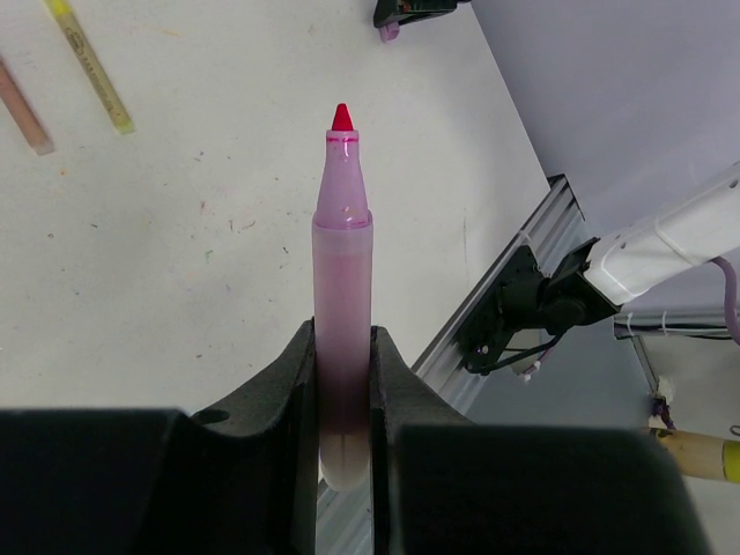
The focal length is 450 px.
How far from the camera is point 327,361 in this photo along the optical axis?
11.8 cm

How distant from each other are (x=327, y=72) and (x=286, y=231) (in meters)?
0.175

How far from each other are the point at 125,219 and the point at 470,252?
0.390 m

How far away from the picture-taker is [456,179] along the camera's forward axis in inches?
22.26

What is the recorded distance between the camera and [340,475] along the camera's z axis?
0.129 metres

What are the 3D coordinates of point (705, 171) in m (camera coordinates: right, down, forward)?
(0.467, -0.151, 0.619)

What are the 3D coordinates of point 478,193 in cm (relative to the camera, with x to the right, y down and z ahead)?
(14.4, -11.4, 59.2)

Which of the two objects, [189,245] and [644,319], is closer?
[189,245]

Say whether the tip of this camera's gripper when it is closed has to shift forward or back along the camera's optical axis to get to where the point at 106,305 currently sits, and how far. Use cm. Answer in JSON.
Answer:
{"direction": "forward", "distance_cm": 15.7}

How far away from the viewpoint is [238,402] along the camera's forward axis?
0.281 ft

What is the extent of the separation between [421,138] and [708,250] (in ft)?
1.005

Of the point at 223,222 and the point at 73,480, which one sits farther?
the point at 223,222

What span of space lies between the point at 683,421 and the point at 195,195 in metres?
1.092

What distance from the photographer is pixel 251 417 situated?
7.8cm

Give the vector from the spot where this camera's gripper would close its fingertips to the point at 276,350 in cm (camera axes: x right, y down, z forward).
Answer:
(-7.2, 4.2, 23.5)

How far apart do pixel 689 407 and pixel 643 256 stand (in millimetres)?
757

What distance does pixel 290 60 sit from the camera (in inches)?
16.62

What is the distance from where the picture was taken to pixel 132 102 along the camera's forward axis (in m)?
0.329

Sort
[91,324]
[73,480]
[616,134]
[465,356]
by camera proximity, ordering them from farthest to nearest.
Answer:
[616,134] → [465,356] → [91,324] → [73,480]

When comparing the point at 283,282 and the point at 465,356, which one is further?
the point at 465,356

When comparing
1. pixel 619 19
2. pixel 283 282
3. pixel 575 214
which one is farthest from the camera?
pixel 575 214

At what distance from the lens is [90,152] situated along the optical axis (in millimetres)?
308

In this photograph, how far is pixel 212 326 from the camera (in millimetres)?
351

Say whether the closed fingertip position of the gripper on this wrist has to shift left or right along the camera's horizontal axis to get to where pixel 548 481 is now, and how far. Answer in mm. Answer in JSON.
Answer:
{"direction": "right", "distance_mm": 19}

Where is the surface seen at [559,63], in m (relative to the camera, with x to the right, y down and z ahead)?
(0.274, -0.313, 0.645)

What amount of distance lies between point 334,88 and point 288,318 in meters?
0.236

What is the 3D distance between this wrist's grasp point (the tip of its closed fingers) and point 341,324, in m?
0.037
